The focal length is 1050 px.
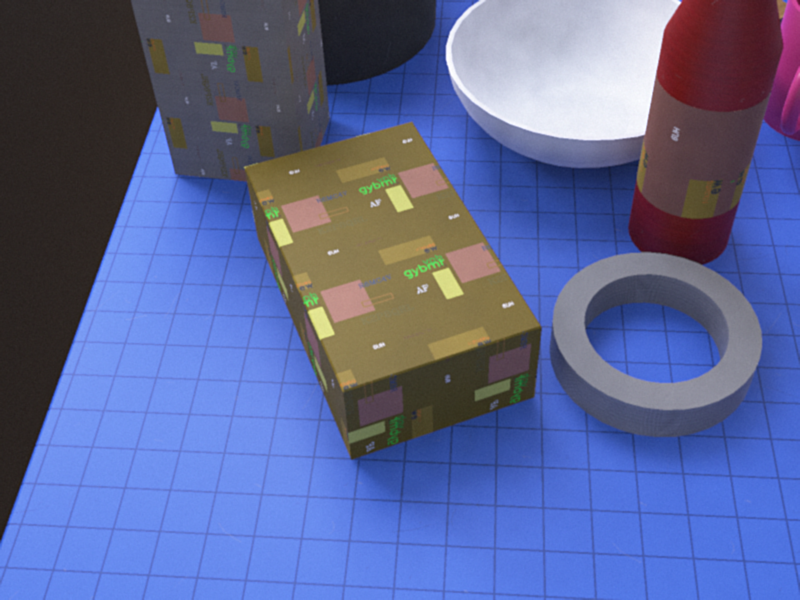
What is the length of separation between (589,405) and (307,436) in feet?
0.49

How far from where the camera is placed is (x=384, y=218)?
0.57m

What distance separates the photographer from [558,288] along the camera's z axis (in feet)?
2.02

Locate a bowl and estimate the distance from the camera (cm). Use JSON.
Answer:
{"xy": [560, 75], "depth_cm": 74.0}

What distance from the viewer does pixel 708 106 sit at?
0.54 meters

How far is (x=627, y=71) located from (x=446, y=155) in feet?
0.48

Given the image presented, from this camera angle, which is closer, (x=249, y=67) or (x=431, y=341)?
(x=431, y=341)

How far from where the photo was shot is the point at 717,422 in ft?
1.79

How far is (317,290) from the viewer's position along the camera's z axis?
0.54 m

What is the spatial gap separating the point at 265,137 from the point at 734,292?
293mm

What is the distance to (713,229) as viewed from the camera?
0.60 m

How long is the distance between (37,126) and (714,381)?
2.892 feet

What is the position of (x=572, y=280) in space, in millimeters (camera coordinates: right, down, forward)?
(96, -11, 586)

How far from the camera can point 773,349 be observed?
57.9cm

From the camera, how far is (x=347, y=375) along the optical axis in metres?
0.50

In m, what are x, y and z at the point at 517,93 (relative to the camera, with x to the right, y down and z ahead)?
(0.081, -0.143, 0.728)

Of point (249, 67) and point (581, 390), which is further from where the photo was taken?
point (249, 67)

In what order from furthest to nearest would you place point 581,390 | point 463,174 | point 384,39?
point 384,39 > point 463,174 > point 581,390
